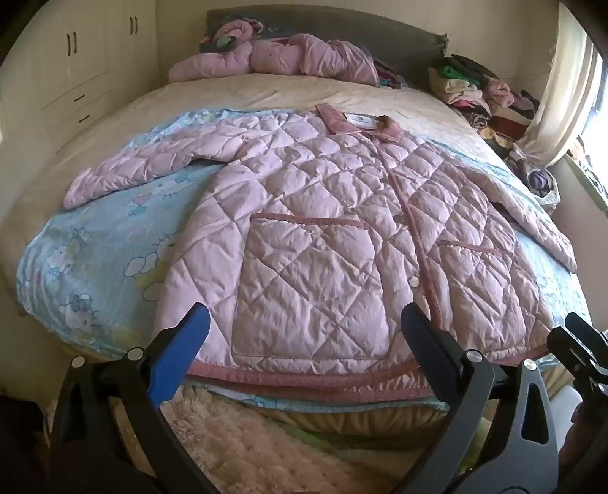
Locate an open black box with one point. Not in frame.
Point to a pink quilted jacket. x=323, y=213
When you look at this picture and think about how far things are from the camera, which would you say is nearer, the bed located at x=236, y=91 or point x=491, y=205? Point x=491, y=205.
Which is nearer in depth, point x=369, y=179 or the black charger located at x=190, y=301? Not in frame.
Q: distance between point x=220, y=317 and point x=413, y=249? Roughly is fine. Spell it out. Twenty-three centimetres.
